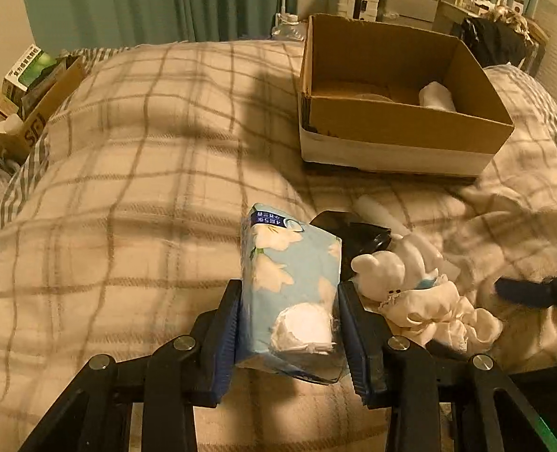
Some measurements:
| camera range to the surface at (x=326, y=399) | 13 cm |
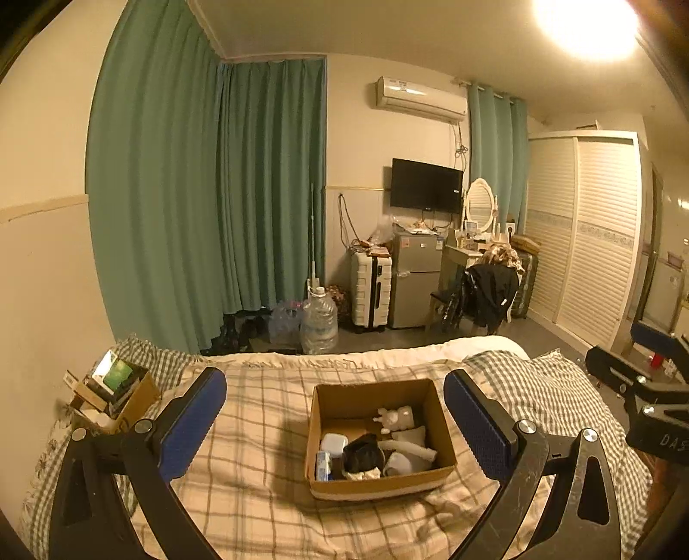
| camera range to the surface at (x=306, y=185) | 216 cm |
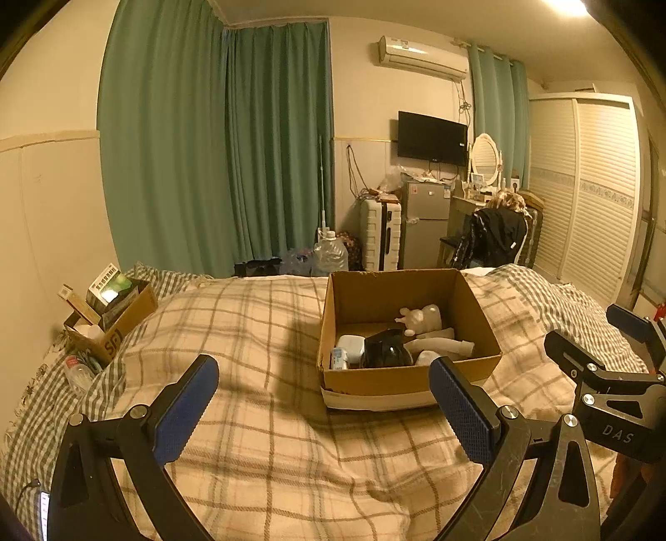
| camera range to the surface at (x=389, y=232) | 191 cm |
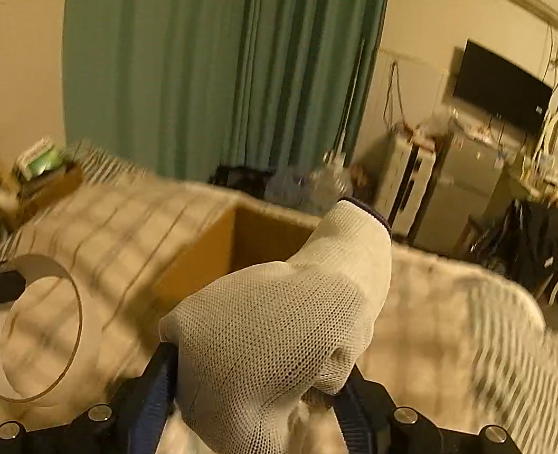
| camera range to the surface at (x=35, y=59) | 61 cm |
